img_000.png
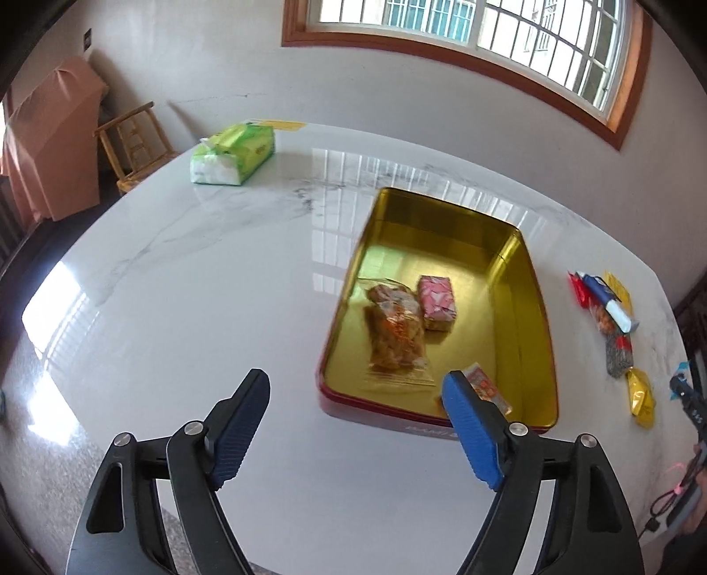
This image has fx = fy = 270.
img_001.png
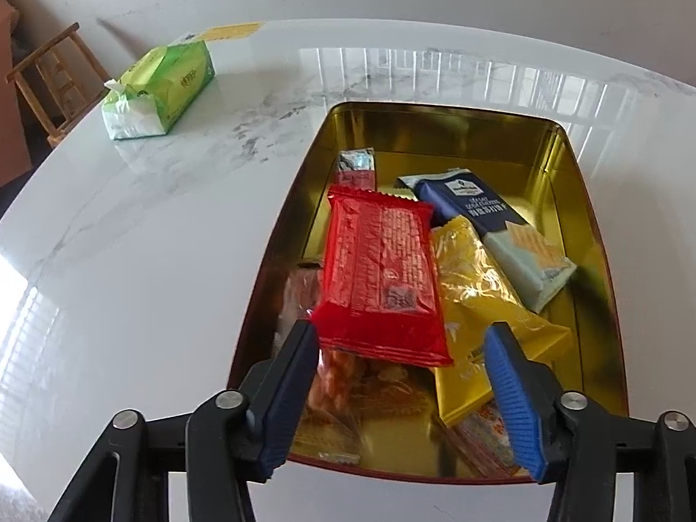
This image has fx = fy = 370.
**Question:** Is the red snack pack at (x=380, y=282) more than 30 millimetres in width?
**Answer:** Yes

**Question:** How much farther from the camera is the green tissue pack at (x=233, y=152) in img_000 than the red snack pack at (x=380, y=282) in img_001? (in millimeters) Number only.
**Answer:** 171

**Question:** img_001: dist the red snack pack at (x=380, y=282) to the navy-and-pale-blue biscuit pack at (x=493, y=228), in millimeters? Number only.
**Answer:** 87

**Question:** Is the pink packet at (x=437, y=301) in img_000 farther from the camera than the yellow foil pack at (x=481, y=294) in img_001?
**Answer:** Yes

